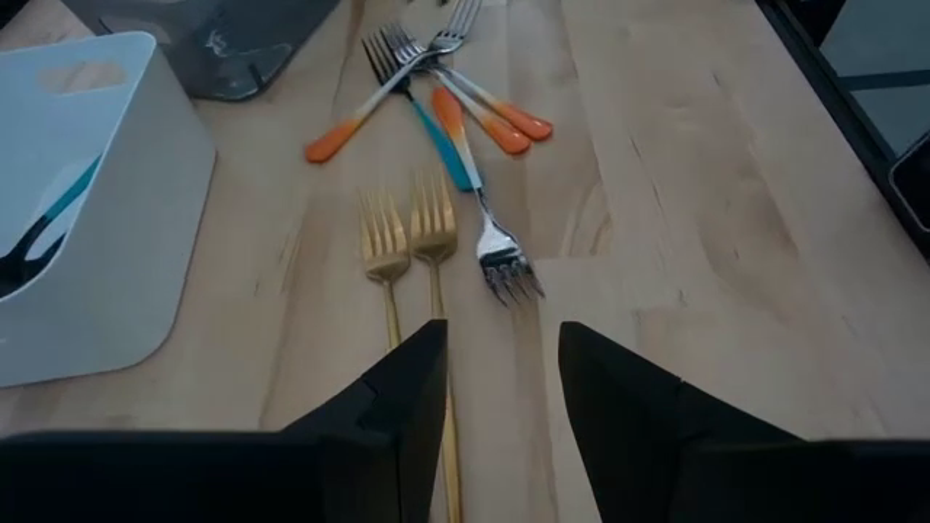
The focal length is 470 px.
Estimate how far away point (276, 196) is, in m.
0.309
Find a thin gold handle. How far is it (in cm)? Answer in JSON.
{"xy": [388, 285], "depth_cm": 26.1}
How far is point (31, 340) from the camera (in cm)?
20.6
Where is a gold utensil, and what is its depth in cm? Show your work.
Position in the image: (385, 254)
Edges: (366, 271), (407, 268)
Size in pixels = √((407 - 366)² + (271 - 268)²) = 41 px
Real size ≈ 2.4 cm
Depth = focal length × real size / size in pixels = 470 × 2.4 / 41 = 27.5 cm
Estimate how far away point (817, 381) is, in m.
0.210
